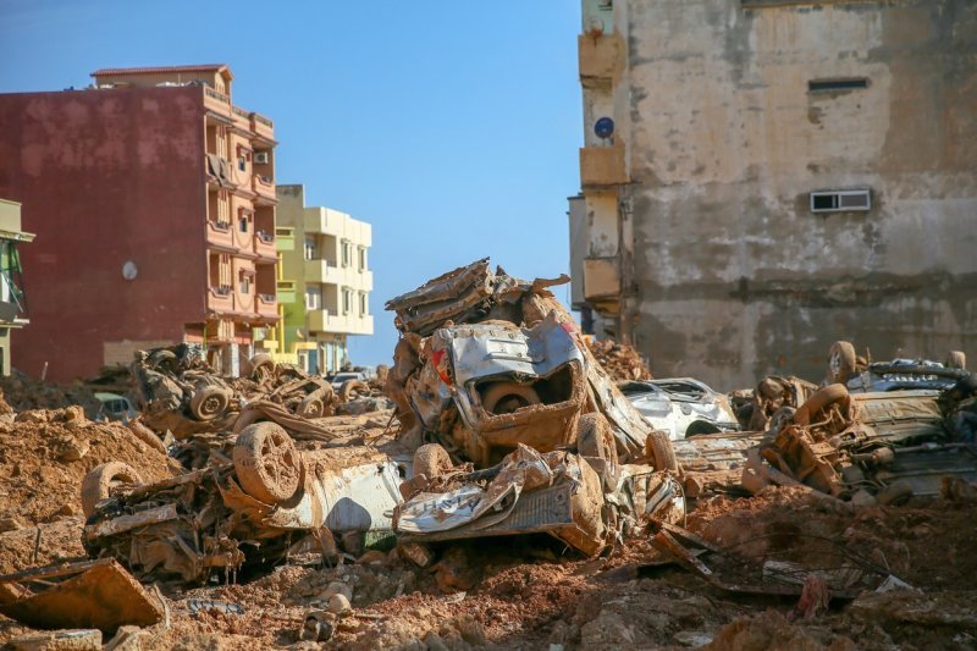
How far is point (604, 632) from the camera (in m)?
9.484
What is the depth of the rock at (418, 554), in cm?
1209.4
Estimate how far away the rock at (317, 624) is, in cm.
1011.7
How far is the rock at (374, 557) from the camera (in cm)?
1273.4
